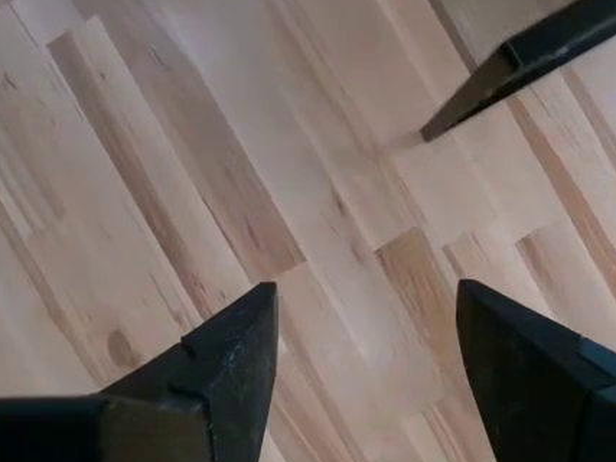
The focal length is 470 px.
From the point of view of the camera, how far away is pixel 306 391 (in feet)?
1.13

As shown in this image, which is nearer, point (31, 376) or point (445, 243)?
point (445, 243)

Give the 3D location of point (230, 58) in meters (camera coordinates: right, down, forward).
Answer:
(-0.055, -0.124, 0.335)

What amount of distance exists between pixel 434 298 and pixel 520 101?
0.497 feet

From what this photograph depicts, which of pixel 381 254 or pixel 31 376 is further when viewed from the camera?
pixel 31 376

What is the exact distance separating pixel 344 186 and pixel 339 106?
0.06 metres

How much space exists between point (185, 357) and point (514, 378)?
0.05 metres

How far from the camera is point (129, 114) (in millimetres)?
343

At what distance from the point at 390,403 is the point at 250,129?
0.731 ft

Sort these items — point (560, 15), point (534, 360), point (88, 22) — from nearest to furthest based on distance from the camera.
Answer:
1. point (534, 360)
2. point (560, 15)
3. point (88, 22)

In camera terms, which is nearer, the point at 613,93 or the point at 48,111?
the point at 613,93

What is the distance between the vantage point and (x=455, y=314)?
334 millimetres

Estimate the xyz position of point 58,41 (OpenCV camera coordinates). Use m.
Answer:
(-0.182, -0.139, 0.343)

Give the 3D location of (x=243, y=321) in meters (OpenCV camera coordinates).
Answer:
(-0.011, 0.016, 0.082)

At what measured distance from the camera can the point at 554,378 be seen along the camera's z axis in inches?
2.64

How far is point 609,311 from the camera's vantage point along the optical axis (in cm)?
32.6

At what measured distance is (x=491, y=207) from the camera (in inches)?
12.90

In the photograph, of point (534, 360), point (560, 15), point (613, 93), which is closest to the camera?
point (534, 360)

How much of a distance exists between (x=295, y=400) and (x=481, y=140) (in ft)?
0.76

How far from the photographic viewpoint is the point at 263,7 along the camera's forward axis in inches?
13.05

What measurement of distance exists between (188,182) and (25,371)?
18.9 centimetres

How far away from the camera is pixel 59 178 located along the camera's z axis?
1.144 feet

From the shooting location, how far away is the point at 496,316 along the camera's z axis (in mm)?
83
